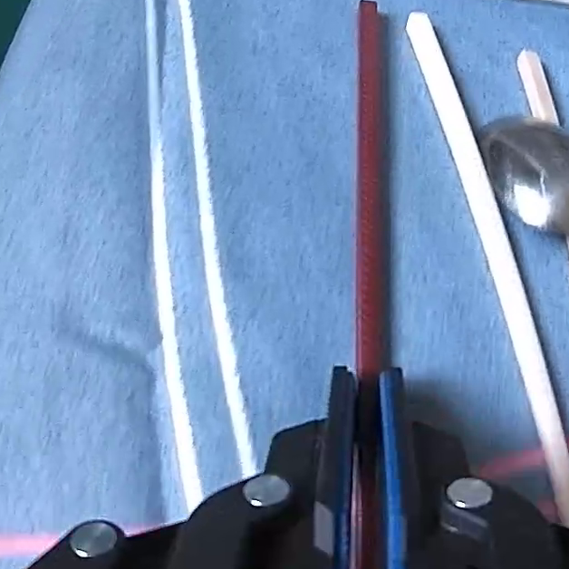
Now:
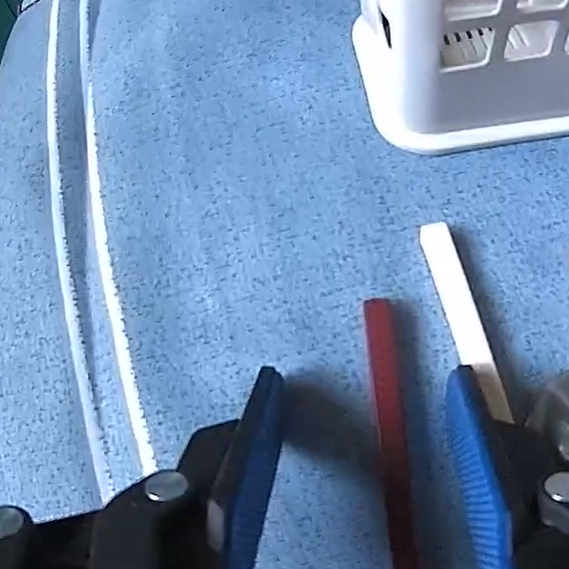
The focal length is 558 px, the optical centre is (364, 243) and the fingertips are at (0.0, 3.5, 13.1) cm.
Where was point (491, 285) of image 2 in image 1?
[460, 60]
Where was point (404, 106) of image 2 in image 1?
out of view
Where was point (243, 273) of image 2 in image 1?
[288, 19]
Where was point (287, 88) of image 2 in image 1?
out of view
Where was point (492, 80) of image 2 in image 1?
out of view
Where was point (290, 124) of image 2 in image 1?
out of view
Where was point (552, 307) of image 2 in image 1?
[502, 82]
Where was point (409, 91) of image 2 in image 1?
out of view
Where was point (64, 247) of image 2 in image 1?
out of view
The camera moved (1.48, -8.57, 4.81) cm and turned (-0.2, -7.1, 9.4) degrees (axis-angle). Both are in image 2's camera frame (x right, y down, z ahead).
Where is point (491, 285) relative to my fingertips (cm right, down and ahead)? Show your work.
Match in image 1: (460, 60)
Lens distortion: small
With the camera's turn undone = (460, 60) rotated by (0.2, 7.1, -9.4) degrees = (500, 34)
Parallax in y = 34 - 285 = -251 px
Pixels from centre = 34 - 243 = -209 px
Depth = (focal length * move down - pixels from centre * move ahead) / parallax = (558 * (-8.57) - (-209) * 4.81) / (-251) = (-4782.06 - (-1005.29)) / (-251) = -3776.77 / (-251) = 15.0 cm
Right of the camera = (x - centre x) * depth / focal length = (491 - 364) * 15.0 / 558 = 3.4 cm
Down from the camera = (y - centre y) * depth / focal length = (285 - 243) * 15.0 / 558 = 1.1 cm
Offset = (right, down, depth) - fingertips = (3.4, 1.1, 15.0) - (0.0, 3.5, 13.1) = (3.4, -2.4, 1.9) cm
Would closing now pinch that exact spot? no
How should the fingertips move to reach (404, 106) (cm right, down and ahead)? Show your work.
Match in image 1: out of view, so can't triangulate
Estimated depth ~ 14.9 cm
Right of the camera = (x - centre x) * depth / focal length = (404 - 364) * 14.9 / 558 = 1.1 cm
Down from the camera = (y - centre y) * depth / focal length = (106 - 243) * 14.9 / 558 = -3.7 cm
Offset = (right, down, depth) - fingertips = (1.1, -3.7, 14.9) - (0.0, 3.5, 13.1) = (1.1, -7.2, 1.8) cm
Would closing now pinch that exact spot? no
